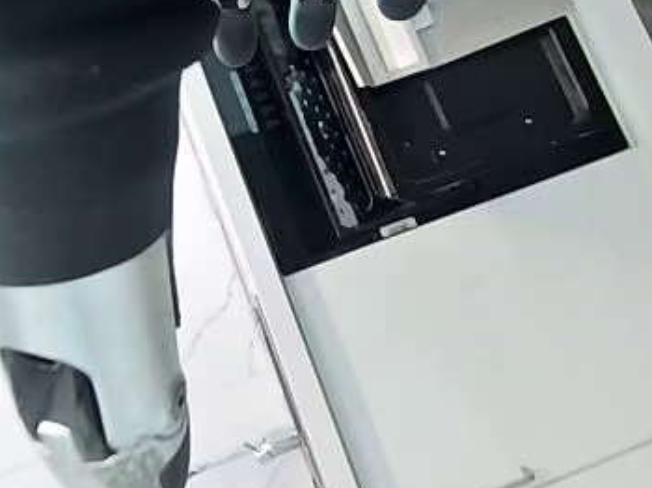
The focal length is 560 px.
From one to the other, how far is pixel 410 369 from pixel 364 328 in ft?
0.26

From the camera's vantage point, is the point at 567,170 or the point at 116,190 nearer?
the point at 116,190

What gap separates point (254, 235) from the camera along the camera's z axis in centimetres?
77.6

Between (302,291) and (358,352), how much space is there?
0.11m

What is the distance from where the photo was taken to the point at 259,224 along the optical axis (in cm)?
79.0

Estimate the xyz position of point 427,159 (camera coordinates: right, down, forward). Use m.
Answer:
(0.137, -0.119, 0.820)

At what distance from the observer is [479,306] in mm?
842

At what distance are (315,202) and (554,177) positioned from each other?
1.100 feet

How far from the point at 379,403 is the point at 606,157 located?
46.8 centimetres

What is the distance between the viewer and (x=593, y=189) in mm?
886

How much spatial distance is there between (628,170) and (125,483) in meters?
0.95

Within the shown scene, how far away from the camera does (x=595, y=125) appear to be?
2.839 ft

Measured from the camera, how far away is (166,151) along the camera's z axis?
5.3 cm

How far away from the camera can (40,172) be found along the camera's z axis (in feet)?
0.15

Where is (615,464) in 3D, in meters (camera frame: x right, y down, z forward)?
(0.357, 0.277, 0.824)

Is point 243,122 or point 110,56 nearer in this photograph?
point 110,56

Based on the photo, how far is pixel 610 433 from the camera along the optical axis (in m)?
0.83

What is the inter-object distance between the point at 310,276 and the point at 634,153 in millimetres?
491

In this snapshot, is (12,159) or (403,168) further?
(403,168)

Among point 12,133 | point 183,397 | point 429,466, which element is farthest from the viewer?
point 429,466

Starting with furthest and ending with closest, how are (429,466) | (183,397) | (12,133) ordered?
1. (429,466)
2. (183,397)
3. (12,133)

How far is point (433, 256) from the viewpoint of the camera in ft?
2.77

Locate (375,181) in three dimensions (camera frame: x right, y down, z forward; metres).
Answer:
(0.067, -0.089, 0.820)
